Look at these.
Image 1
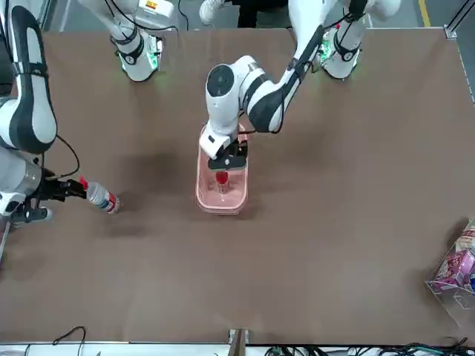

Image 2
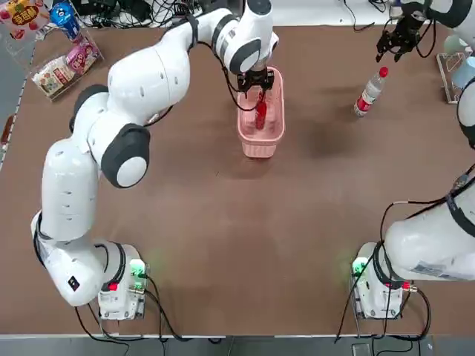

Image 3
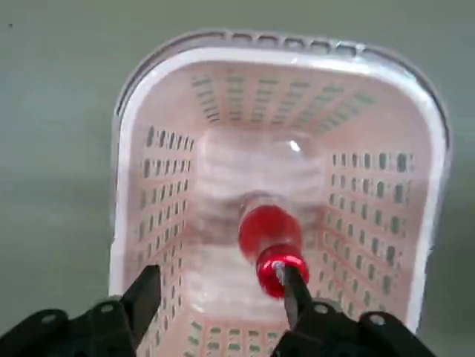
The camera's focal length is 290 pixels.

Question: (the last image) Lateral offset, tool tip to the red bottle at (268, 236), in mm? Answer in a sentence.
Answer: Measured sideways from the fingers, the position of the red bottle at (268, 236) is 27mm right.

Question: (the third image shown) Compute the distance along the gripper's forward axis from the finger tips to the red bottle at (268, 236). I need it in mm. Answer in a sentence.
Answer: The red bottle at (268, 236) lies ahead of the gripper tips, along the gripper axis, by 28mm.

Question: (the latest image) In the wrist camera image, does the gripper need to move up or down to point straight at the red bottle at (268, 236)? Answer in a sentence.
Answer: In my own camera frame, to point at the red bottle at (268, 236) I have to go up.

